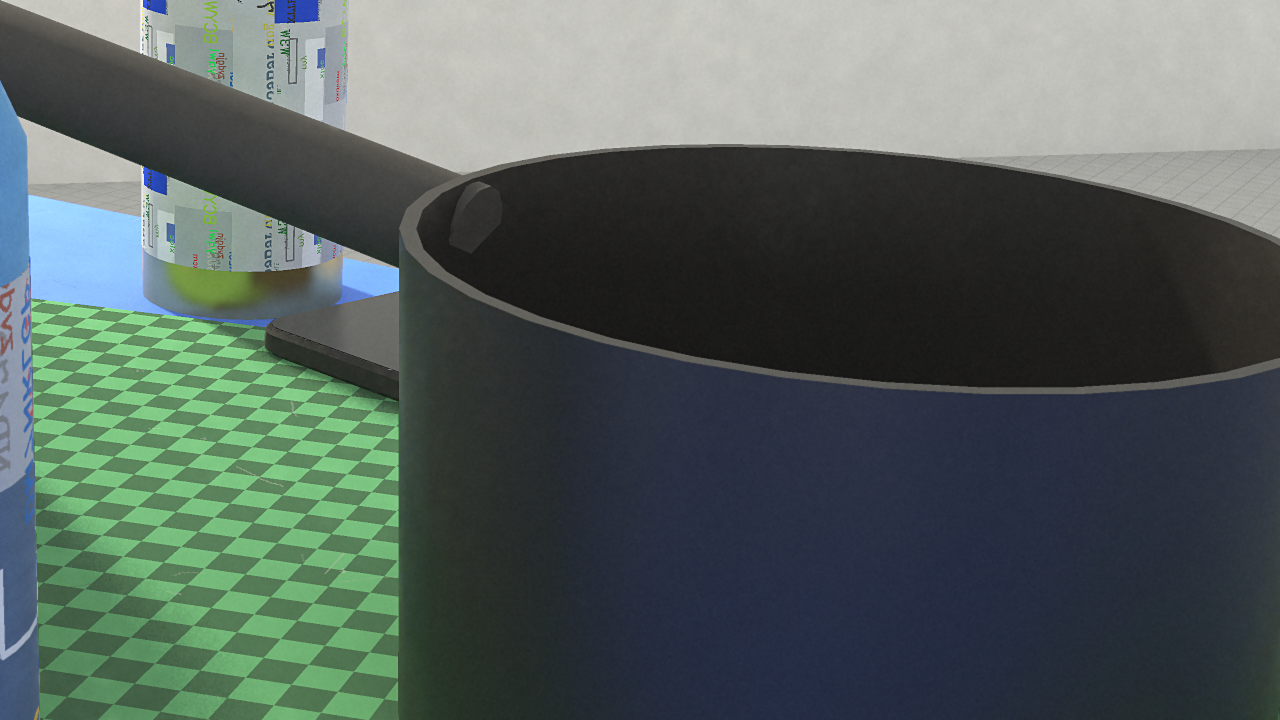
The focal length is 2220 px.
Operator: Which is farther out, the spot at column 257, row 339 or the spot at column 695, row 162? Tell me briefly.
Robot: It's the spot at column 257, row 339.
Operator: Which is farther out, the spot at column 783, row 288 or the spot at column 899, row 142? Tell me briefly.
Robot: It's the spot at column 899, row 142.
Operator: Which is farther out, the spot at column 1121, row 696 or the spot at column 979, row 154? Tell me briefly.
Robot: It's the spot at column 979, row 154.
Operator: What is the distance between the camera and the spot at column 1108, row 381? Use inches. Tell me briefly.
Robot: I'd estimate 18.4 inches.
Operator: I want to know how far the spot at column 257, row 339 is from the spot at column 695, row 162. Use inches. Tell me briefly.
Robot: The distance is about 8.3 inches.
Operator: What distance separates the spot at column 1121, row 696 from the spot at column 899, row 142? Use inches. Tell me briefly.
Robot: It's about 158.3 inches.
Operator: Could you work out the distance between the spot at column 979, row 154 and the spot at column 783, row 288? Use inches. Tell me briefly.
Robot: My estimate is 156.6 inches.
